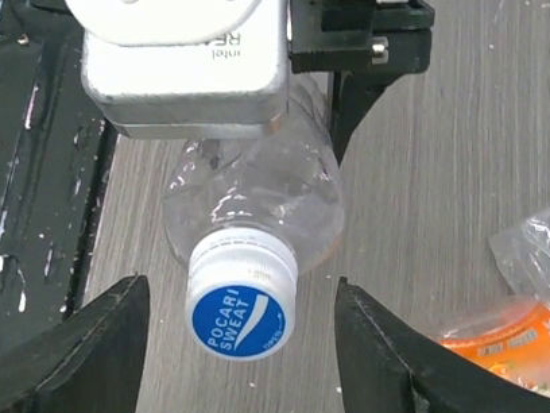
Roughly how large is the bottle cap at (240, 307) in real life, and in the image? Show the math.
Physical span ≈ 3.6 cm
Endpoints: (237, 360), (245, 228)
Apparent span = √((245 - 237)² + (360 - 228)²) = 132 px
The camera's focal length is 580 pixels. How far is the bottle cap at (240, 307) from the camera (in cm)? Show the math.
Depth = focal length × physical span / apparent span = 580 × 3.6 / 132 = 15.8 cm
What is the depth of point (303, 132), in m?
0.21
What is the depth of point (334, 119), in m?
0.23
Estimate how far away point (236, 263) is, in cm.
15.4
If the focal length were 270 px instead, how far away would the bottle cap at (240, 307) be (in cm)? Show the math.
Depth = focal length × physical span / apparent span = 270 × 3.6 / 132 = 7.4 cm
